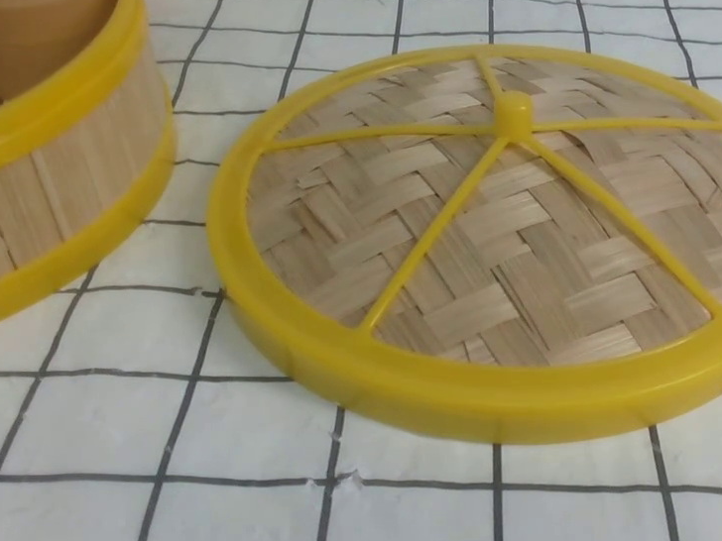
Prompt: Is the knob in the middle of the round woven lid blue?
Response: No, the knob is yellow.

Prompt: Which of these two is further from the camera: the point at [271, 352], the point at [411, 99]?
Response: the point at [411, 99]

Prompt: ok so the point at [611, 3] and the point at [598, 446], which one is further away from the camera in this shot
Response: the point at [611, 3]

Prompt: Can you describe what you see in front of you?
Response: A round woven lid with a yellow rim, spokes and knob lies on a white surface with dark grid lines, beside a partly visible round container with matching yellow rims.

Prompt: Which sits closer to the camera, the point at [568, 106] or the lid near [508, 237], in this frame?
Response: the lid near [508, 237]

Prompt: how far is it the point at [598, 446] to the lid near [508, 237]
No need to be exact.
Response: ~78 mm

